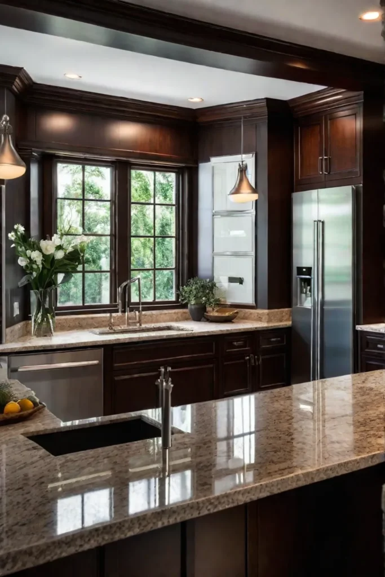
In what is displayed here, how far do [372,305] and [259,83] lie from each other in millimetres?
1953

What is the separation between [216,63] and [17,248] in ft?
6.34

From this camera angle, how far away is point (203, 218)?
5441 mm

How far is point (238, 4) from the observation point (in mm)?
3008

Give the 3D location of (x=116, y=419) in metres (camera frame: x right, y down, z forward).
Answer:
(-0.29, 0.50, 2.21)

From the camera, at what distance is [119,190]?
506 centimetres

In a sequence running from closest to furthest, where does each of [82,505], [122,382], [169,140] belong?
[82,505], [122,382], [169,140]

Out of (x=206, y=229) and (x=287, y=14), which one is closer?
(x=287, y=14)

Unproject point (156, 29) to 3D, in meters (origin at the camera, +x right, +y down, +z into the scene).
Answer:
(-0.19, -1.37, 3.05)

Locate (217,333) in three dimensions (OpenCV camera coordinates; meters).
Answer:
(0.20, 0.36, 4.64)

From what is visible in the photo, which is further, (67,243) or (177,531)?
(67,243)

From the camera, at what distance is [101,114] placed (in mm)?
4852

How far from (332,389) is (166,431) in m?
1.15

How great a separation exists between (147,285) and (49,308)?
118 cm

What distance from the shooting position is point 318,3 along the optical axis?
9.95 feet

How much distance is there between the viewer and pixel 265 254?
508cm

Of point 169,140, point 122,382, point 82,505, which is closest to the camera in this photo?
point 82,505

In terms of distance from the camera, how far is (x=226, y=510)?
5.43 ft

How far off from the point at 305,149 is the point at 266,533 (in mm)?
3927

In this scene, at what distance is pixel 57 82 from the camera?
4457 millimetres

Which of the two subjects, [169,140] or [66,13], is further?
[169,140]

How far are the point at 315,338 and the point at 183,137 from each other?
2.20 metres

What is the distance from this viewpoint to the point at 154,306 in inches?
207
